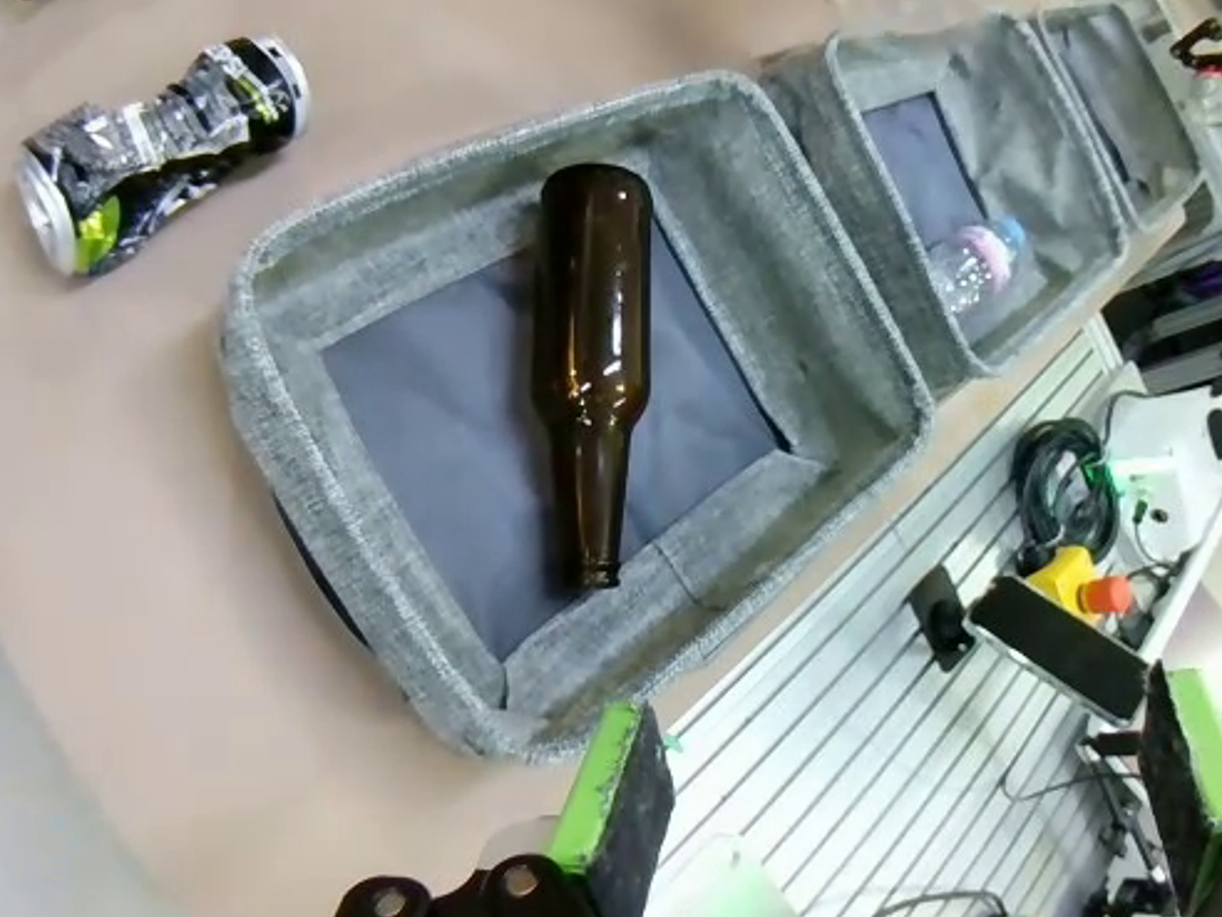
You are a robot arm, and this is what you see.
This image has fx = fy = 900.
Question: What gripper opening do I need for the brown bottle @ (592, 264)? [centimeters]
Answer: 5.3 centimeters.

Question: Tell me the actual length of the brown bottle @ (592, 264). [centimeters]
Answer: 19.6 centimeters.

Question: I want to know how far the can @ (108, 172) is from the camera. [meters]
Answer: 0.274 meters.

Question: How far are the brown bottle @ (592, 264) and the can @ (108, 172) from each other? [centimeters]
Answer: 21.9 centimeters.

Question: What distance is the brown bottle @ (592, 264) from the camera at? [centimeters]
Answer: 39.9 centimeters.

